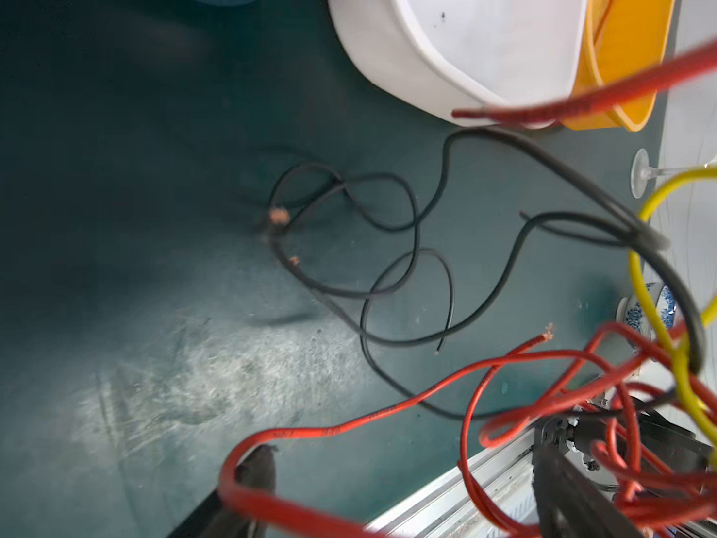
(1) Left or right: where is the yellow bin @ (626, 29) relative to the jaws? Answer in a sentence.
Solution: Compared with the jaws, the yellow bin @ (626, 29) is off to the right.
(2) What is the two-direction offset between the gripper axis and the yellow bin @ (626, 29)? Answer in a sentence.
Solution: To line the gripper up with the yellow bin @ (626, 29) in its own frame, it should move 23.6cm to the right and 15.3cm up.
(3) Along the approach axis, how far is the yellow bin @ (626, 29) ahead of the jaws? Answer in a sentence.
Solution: Ignoring sideways offset, the yellow bin @ (626, 29) is ahead of the fingertips along the approach axis by 34.2cm.
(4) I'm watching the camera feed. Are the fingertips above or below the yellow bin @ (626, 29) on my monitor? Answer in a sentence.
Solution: The fingertips appear below the yellow bin @ (626, 29) in the picture.
